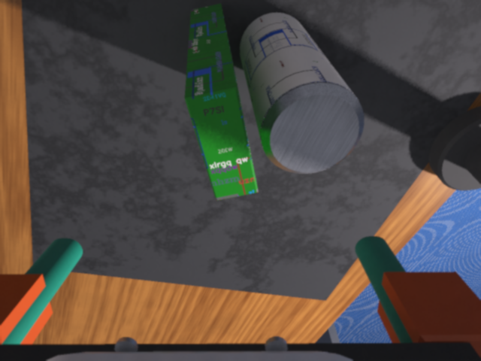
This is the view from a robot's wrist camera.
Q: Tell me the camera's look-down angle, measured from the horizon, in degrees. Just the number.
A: 51
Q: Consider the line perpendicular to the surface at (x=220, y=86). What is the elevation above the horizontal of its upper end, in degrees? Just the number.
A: 0
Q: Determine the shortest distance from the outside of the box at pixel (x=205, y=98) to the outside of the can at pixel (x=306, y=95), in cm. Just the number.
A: 0.6
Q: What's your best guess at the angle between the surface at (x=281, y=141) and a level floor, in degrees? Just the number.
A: 0
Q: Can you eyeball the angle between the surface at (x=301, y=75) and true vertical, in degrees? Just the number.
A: 0
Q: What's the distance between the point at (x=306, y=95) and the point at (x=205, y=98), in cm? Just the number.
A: 4.8
